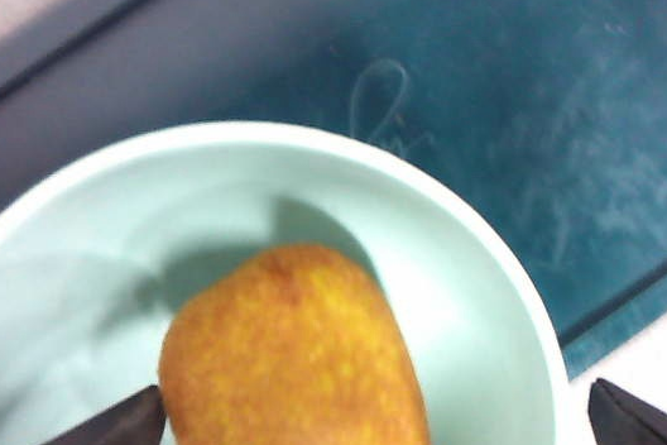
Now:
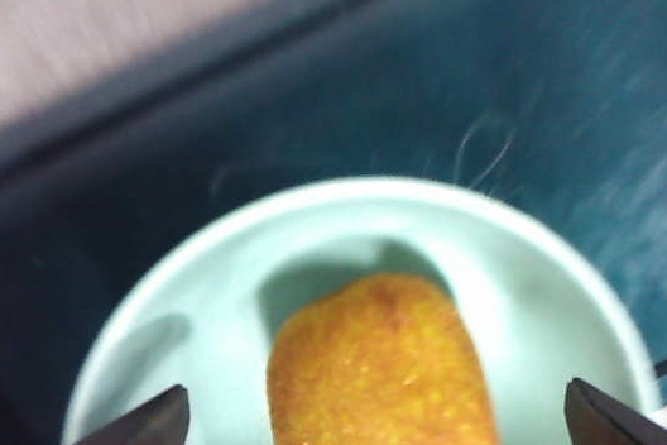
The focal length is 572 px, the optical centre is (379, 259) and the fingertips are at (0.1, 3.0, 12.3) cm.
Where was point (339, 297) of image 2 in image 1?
[229, 279]
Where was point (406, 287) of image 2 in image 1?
[301, 256]
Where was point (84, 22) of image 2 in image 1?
out of view
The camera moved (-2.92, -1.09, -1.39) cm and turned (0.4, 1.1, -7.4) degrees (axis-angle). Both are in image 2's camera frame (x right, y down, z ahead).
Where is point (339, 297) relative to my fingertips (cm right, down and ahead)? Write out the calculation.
Match in image 1: (229, 279)
Lens distortion: small
Without the rotation = (229, 279) rotated by (-0.4, -1.1, 7.4) degrees = (216, 263)
Disparity in x = 216 - 339 = -123 px
Pixels from centre = 216 - 379 = -163 px
Depth = (focal length * move right - pixels from centre * move ahead) / disparity = (572 * (-2.92) - (-163) * (-1.39)) / (-123) = (-1670.24 - 226.57) / (-123) = -1896.81 / (-123) = 15.4 cm
Right of the camera = (x - centre x) * depth / focal length = (339 - 379) * 15.4 / 572 = -1.1 cm
Down from the camera = (y - centre y) * depth / focal length = (297 - 259) * 15.4 / 572 = 1.0 cm
Offset = (right, down, depth) - fingertips = (-1.1, 1.0, 15.4) - (0.1, 3.0, 12.3) = (-1.2, -2.0, 3.1) cm
If I closed now, would that point be between the fingertips? no
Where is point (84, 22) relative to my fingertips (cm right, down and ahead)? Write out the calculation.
Match in image 1: out of view, so can't triangulate
Estimated depth: about 16.3 cm
Right of the camera = (x - centre x) * depth / focal length = (84 - 379) * 16.3 / 572 = -8.4 cm
Down from the camera = (y - centre y) * depth / focal length = (22 - 259) * 16.3 / 572 = -6.8 cm
Offset = (right, down, depth) - fingertips = (-8.4, -6.8, 16.3) - (0.1, 3.0, 12.3) = (-8.5, -9.8, 4.0) cm
If I closed now, would that point be between the fingertips? no
